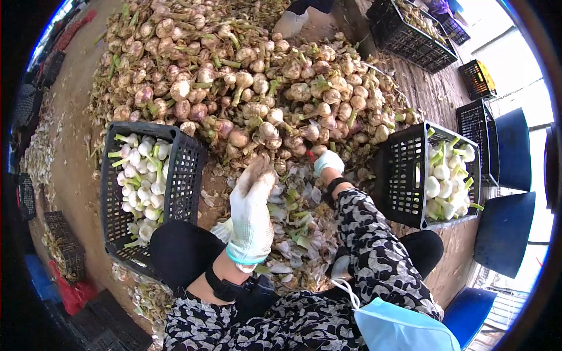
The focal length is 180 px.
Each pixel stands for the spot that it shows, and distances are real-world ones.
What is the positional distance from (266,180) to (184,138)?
11.90 inches

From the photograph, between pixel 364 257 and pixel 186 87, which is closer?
pixel 364 257

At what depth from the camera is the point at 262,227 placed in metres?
0.208

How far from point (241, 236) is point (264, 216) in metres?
0.039

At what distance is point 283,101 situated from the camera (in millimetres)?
589

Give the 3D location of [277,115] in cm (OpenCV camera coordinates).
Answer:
(-1.8, -15.6, 51.6)

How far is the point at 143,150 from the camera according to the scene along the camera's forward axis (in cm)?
42.9

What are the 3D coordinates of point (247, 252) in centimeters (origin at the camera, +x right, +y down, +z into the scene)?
(-4.5, 10.2, 20.0)

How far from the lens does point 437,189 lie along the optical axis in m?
0.371

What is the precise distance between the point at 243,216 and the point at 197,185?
0.438 meters

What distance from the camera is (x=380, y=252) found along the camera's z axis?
22.6cm

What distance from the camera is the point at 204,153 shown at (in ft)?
1.878

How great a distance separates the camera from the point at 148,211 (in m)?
0.467

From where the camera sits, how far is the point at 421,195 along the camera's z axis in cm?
36.3

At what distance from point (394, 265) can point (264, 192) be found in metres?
0.215

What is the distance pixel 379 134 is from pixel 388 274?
454 millimetres

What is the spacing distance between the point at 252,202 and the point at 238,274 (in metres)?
0.103

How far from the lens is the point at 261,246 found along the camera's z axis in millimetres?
212

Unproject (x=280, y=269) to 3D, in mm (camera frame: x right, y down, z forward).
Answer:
(-12, 307, 489)
